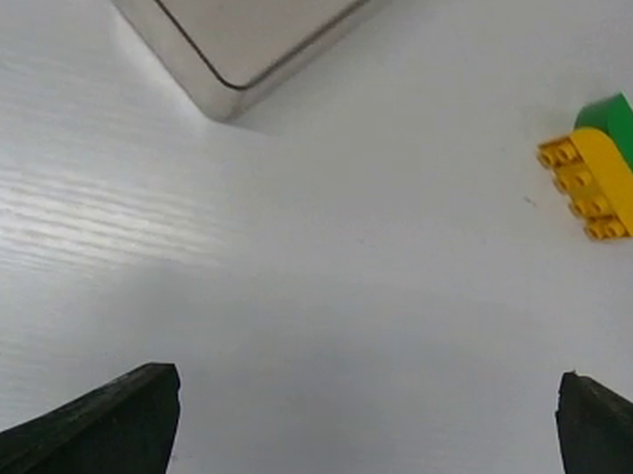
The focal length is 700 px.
Should the camera pan left to bring the yellow brick at (589,166) to the centre of the shot?
Answer:
No.
If the camera pans right, does the yellow brick at (589,166) leave the frame later or earlier than whatever is at the centre right now?
Answer:
Later.
